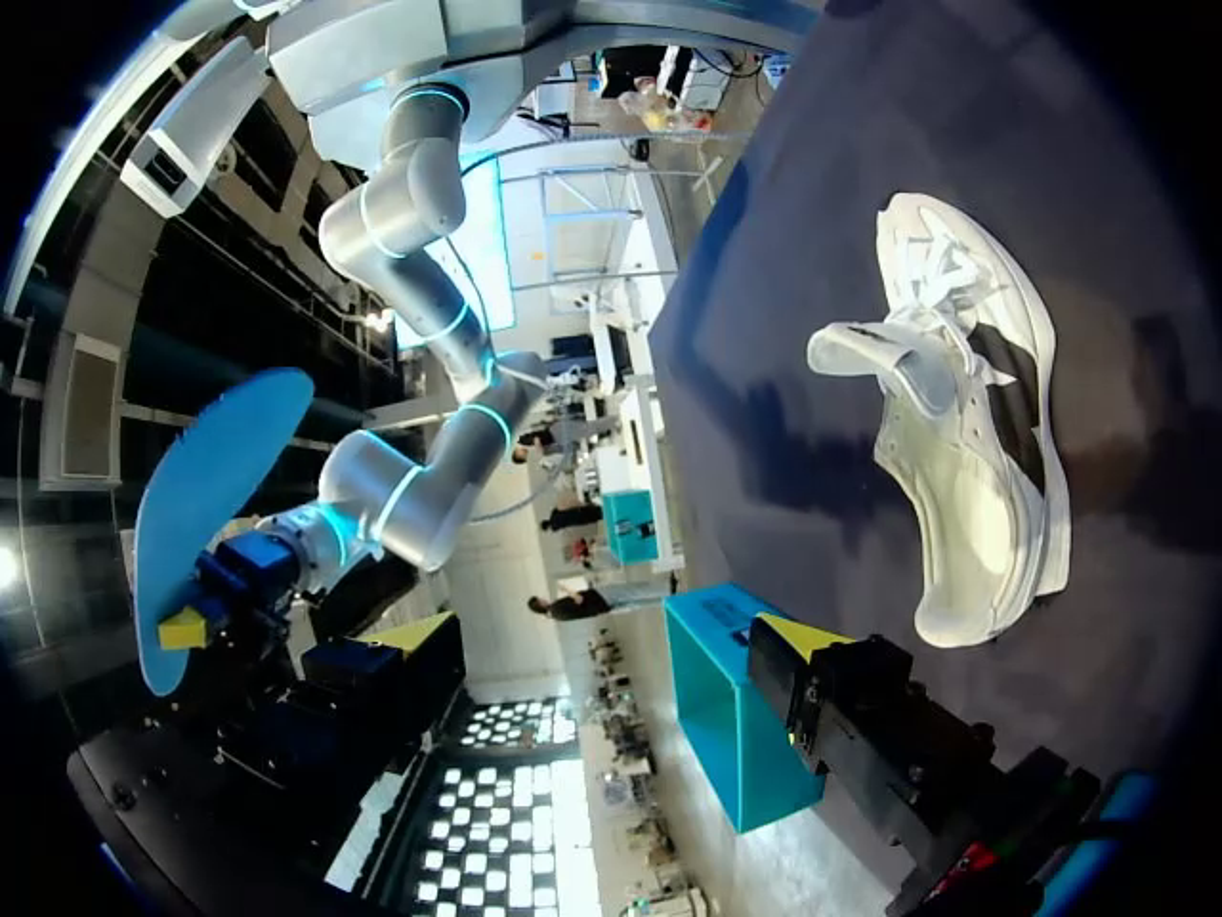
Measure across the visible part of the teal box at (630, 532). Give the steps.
Real size ≈ 29.0 cm
Opposite edges: (625, 492), (634, 562)
Apparent size = √((634 − 625)² + (562 − 492)²) = 71 px
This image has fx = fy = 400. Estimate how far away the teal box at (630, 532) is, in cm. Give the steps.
Depth = focal length × real size / apparent size = 400 × 29.0 / 71 = 163.4 cm
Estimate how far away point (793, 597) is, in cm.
50.7
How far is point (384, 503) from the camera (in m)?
0.398
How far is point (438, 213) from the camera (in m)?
0.365
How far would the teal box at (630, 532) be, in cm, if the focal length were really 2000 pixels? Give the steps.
Depth = focal length × real size / apparent size = 2000 × 29.0 / 71 = 816.9 cm
